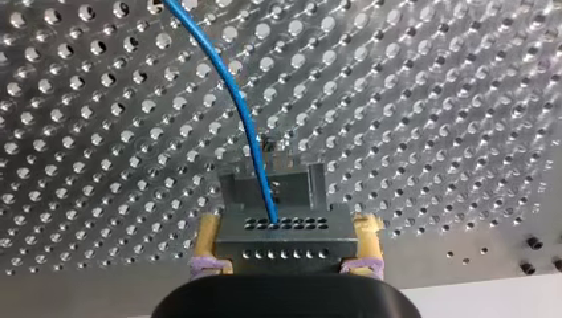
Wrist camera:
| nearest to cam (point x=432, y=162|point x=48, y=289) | Point x=432, y=162 |
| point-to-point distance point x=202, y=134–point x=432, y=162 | 0.169 meters |
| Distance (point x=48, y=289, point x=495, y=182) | 0.376 meters |
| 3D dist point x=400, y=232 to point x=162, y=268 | 0.200 meters |
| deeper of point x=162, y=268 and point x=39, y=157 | Point x=162, y=268 |
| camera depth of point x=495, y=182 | 0.308 meters |
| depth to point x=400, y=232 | 0.328 meters |
